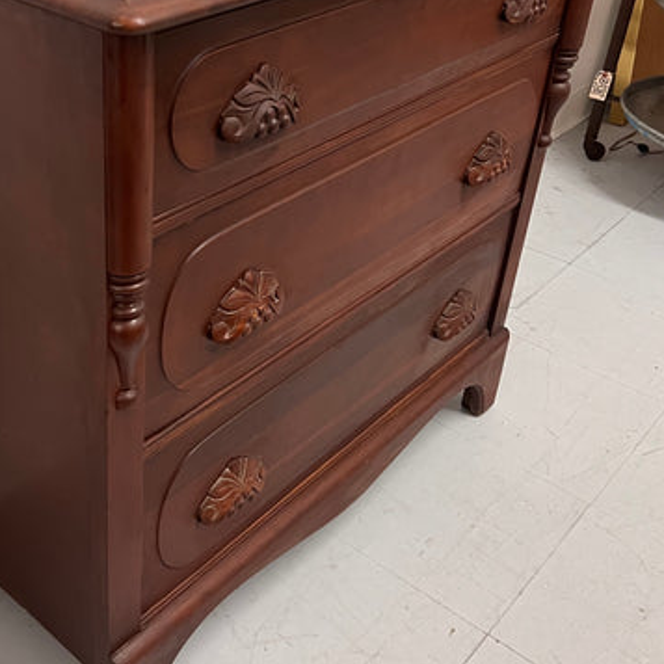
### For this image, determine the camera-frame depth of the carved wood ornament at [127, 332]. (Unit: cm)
161.4 centimetres.

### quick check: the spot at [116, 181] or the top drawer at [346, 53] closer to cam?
The spot at [116, 181].

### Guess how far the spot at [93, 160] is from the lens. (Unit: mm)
1557 millimetres.

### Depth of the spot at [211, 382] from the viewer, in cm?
183.2 centimetres.

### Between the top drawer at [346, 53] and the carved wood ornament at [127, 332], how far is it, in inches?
17.6 inches.

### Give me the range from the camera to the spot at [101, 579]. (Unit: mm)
1830 millimetres.

